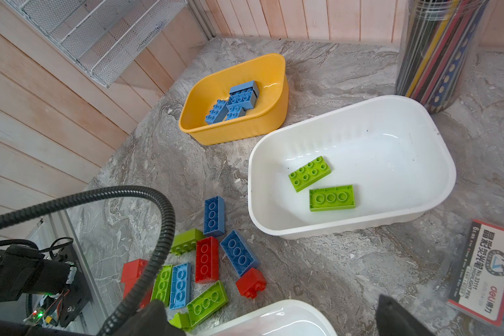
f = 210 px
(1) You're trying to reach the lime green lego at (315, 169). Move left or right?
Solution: right
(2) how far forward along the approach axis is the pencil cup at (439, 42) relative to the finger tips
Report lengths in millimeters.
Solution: 231 millimeters
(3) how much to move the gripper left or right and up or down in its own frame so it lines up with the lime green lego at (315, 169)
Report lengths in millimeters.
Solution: right: 81 millimeters, down: 44 millimeters
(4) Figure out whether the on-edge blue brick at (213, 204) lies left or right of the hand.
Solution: left
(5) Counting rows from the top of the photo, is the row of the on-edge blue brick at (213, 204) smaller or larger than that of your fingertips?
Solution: smaller
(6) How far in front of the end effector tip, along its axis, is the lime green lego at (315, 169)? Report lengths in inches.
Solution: 10 inches
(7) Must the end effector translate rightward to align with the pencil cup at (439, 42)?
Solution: yes
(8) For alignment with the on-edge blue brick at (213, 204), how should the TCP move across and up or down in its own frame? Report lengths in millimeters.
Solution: left: 96 millimeters, down: 114 millimeters
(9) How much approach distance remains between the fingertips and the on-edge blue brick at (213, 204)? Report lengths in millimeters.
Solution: 277 millimeters
